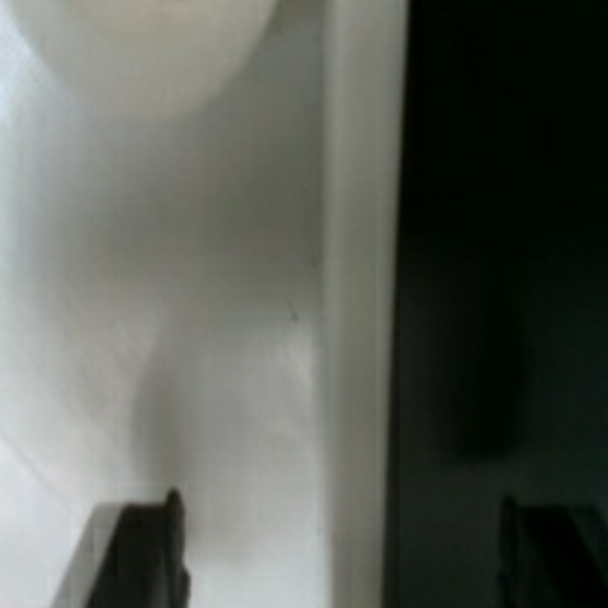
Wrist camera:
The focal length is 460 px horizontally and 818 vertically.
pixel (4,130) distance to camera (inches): 3.3
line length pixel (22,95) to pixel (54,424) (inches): 1.5
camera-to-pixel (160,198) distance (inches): 3.4
